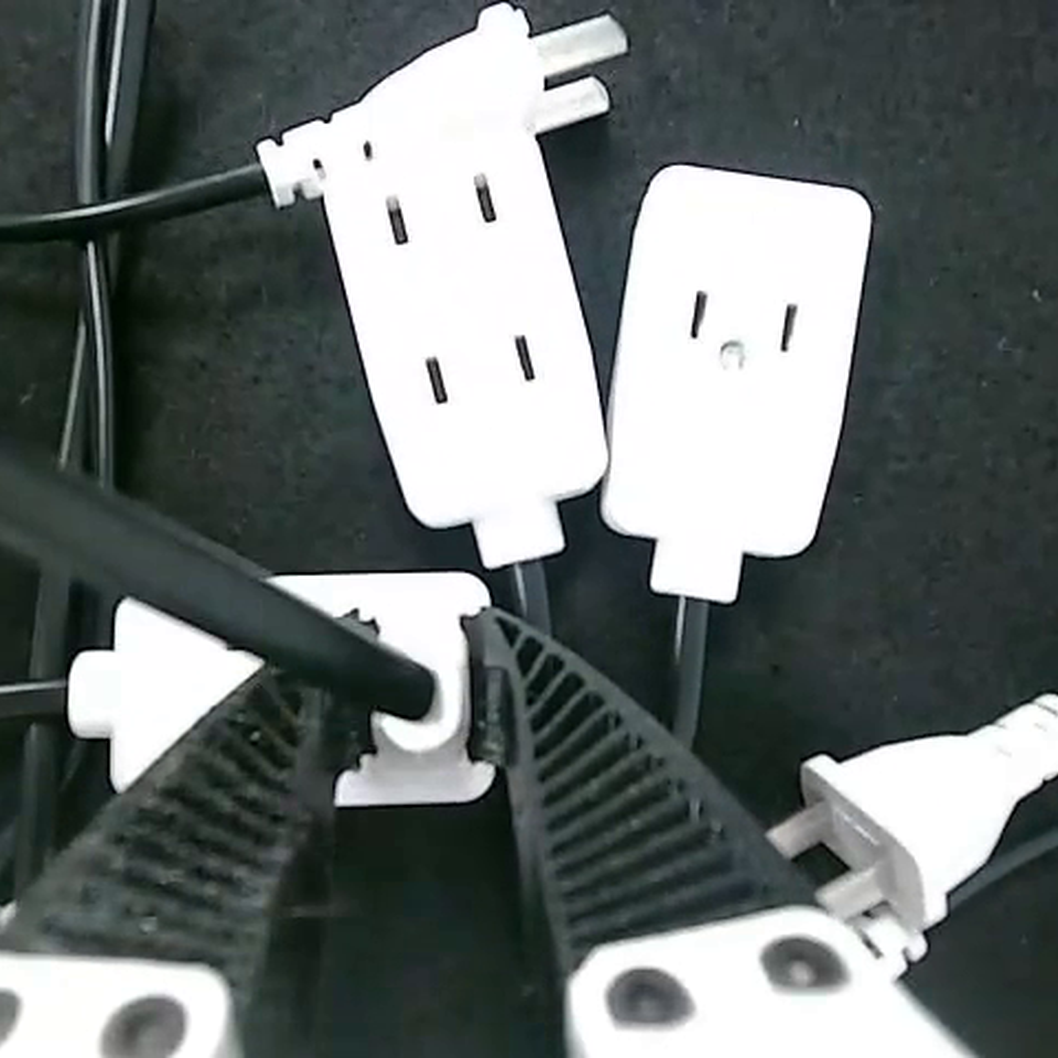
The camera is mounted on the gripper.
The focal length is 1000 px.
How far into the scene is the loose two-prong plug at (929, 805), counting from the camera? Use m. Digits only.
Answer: 0.129
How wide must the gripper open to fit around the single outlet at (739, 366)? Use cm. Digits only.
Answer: 2.9
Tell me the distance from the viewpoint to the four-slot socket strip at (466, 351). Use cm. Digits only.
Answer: 12.9
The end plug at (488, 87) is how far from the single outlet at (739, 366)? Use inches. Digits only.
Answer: 1.9
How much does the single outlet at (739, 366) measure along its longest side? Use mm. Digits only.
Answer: 56
